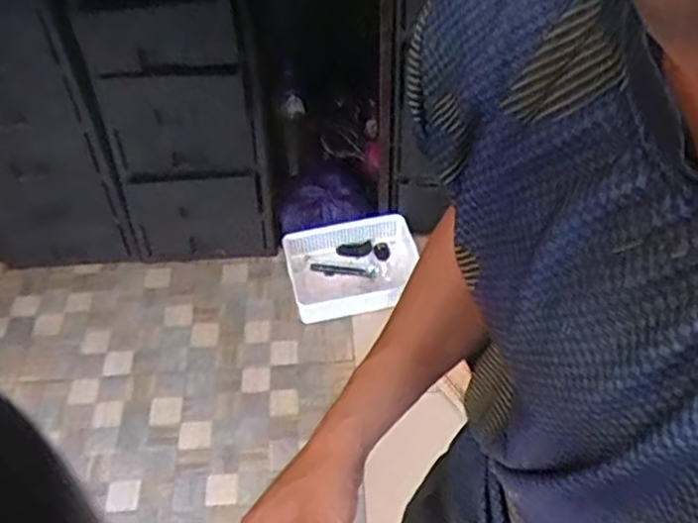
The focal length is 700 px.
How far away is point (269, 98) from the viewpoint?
1.737m

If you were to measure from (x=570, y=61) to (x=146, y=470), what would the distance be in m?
1.479

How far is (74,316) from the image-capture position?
1.852m

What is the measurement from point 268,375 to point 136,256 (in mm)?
549

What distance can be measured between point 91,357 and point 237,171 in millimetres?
587

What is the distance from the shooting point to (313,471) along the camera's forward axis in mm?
495

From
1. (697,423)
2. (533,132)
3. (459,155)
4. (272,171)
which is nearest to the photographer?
(697,423)

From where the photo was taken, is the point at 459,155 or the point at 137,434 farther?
the point at 137,434

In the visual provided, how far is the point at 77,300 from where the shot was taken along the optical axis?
6.125 feet

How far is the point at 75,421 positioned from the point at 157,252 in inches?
20.50

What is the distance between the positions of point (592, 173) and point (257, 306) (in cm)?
165.1

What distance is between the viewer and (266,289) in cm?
189.5

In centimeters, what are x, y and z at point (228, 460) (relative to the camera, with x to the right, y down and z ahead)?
(-26.5, 43.8, 154.8)

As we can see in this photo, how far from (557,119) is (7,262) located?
2.041 m

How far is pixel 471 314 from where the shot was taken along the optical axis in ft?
1.781

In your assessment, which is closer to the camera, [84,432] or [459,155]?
[459,155]

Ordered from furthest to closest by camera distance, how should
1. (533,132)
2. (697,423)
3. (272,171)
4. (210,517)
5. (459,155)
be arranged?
(272,171) → (210,517) → (459,155) → (533,132) → (697,423)

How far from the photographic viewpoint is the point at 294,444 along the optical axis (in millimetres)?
1554

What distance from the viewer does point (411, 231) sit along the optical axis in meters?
1.857

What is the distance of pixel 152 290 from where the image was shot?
1879 millimetres

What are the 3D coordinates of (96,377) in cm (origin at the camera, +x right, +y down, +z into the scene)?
(-61.3, 28.3, 170.9)

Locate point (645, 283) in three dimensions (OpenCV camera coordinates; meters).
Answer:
(0.095, 0.007, 0.224)
